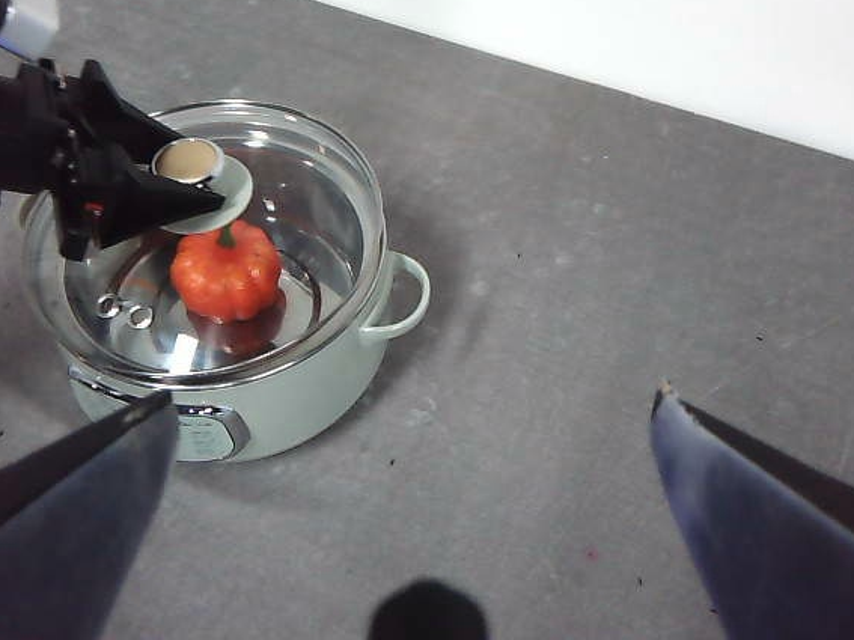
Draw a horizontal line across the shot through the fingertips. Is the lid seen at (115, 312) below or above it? above
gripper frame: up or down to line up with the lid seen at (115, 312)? down
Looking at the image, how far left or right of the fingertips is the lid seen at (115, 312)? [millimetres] left by 223
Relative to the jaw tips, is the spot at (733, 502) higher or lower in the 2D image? lower
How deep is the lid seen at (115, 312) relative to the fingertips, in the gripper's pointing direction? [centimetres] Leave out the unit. 34.7
